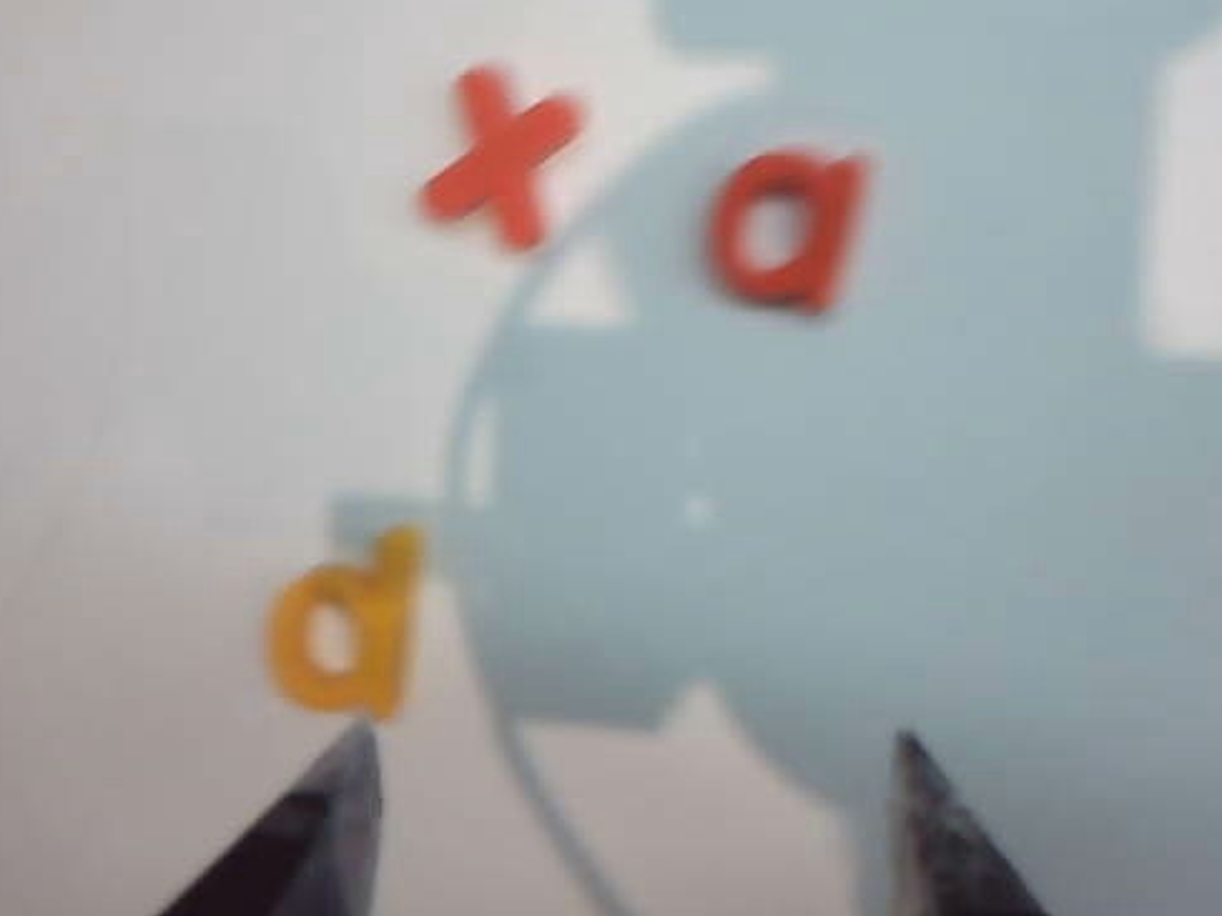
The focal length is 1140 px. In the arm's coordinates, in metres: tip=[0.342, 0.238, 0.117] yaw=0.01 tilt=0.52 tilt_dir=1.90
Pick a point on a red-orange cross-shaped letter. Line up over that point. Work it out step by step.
Red-orange cross-shaped letter: pixel (493, 176)
Where the gripper would land: (785, 524)
Gap right in the image ≈ -0.044 m
Gap up in the image ≈ 0.052 m
Image right, in the arm's axes = (cos(yaw), sin(yaw)) = (cos(0.01), sin(0.01)) = (1.000, 0.010)
Image up, in the arm's axes = (-sin(yaw), cos(yaw)) = (-0.010, 1.000)
Move = gap right × image right + gap up × image up = -0.044 × (1.000, 0.010) + 0.052 × (-0.010, 1.000) = (-0.045, 0.052) m
Goal = tip + move = (0.342, 0.238) + (-0.045, 0.052) = (0.297, 0.290) m
Length of the move = √((-0.045)² + 0.052²) = 0.069 m
Already lined up (within 0.02 m)? 0.069 ≥ 0.02, so no
